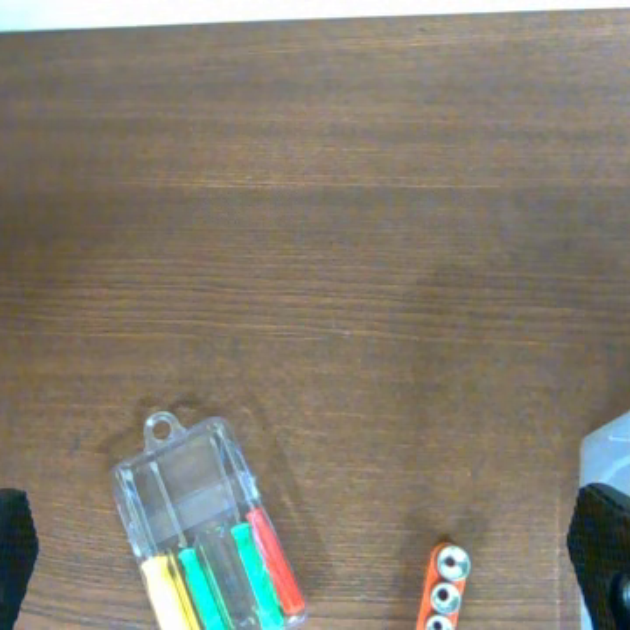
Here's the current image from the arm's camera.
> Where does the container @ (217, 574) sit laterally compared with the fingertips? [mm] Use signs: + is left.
+46
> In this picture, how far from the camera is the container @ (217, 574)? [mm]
297
